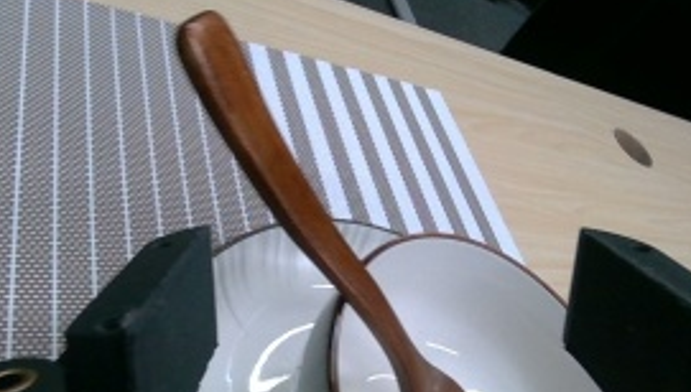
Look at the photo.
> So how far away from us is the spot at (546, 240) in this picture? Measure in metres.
Close to 0.364 metres.
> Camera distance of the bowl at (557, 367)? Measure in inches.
Somewhere near 7.7 inches.
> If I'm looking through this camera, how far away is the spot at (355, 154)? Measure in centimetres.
About 31.9 centimetres from the camera.
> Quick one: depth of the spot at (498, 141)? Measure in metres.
The spot at (498, 141) sits about 0.415 metres away.
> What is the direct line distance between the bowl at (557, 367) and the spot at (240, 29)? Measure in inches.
Estimated: 10.2 inches.
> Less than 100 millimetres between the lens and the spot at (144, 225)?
No
